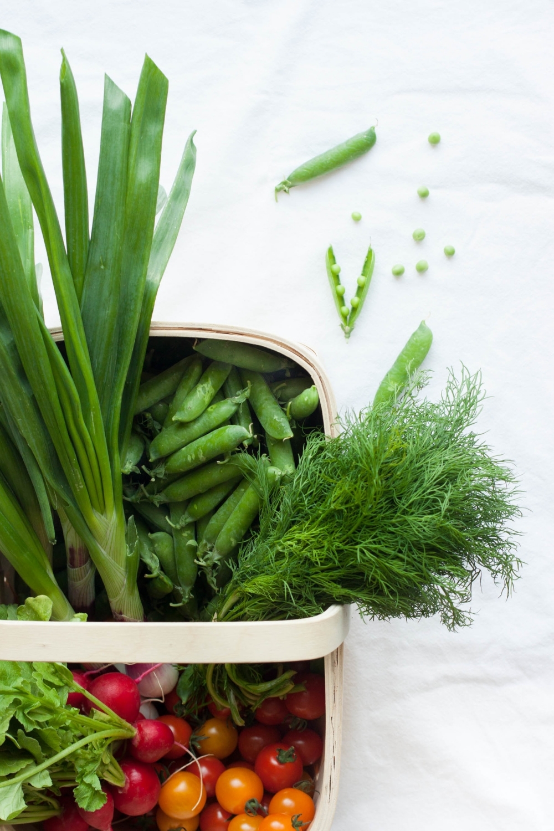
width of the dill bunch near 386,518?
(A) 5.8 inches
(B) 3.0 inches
(A) 5.8 inches
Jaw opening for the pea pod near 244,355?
0.7 inches
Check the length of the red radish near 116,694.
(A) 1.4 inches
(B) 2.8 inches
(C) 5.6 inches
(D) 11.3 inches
(A) 1.4 inches
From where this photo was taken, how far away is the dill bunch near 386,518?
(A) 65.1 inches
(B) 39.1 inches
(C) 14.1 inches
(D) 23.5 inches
(D) 23.5 inches
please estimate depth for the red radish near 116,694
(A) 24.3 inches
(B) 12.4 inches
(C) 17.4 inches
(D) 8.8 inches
(A) 24.3 inches
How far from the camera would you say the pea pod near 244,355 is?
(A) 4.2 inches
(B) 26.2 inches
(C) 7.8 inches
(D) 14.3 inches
(B) 26.2 inches
